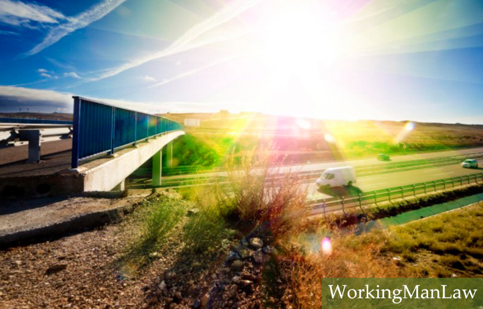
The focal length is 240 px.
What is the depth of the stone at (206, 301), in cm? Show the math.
Edge pixels: (205, 293), (205, 308)
Physical span ≈ 16.8 cm
Span in pixels = 308 - 293 = 15 px
Depth = focal length × physical span / span in pixels = 240 × 16.8 / 15 = 268.8 cm
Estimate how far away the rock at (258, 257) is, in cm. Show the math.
Edge pixels: (259, 249), (259, 263)
Physical span ≈ 21.9 cm
Span in pixels = 263 - 249 = 14 px
Depth = focal length × physical span / span in pixels = 240 × 21.9 / 14 = 375.4 cm
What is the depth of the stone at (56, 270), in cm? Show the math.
Edge pixels: (45, 271), (67, 265)
Physical span ≈ 26.3 cm
Span in pixels = √((67 - 45)² + (271 - 265)²) = 23 px
Depth = focal length × physical span / span in pixels = 240 × 26.3 / 23 = 274.4 cm
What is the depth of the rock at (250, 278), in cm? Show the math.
Edge pixels: (240, 275), (258, 279)
Physical span ≈ 23.3 cm
Span in pixels = √((258 - 240)² + (279 - 275)²) = 18 px
Depth = focal length × physical span / span in pixels = 240 × 23.3 / 18 = 310.7 cm
